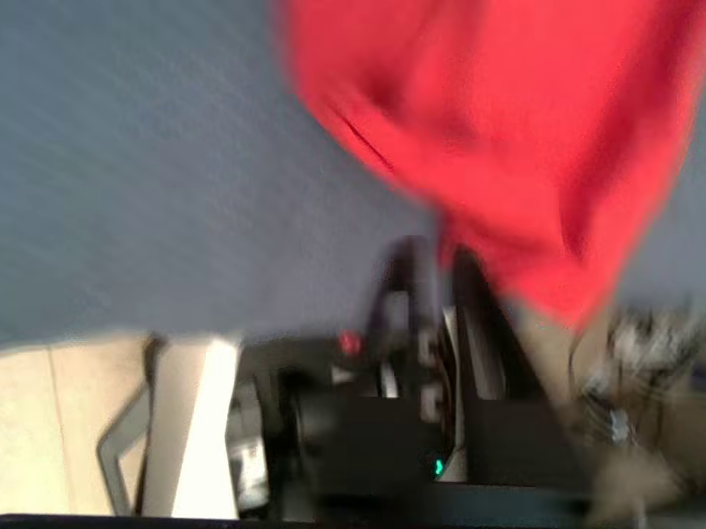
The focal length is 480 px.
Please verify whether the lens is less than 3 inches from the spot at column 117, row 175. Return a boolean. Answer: False
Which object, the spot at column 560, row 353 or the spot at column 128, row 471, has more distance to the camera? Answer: The spot at column 560, row 353
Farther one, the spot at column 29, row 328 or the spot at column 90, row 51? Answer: The spot at column 29, row 328
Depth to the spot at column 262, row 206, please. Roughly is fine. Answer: Around 7 inches
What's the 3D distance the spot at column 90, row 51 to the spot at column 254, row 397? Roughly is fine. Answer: Around 21 inches
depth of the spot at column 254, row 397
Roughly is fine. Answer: Around 25 inches
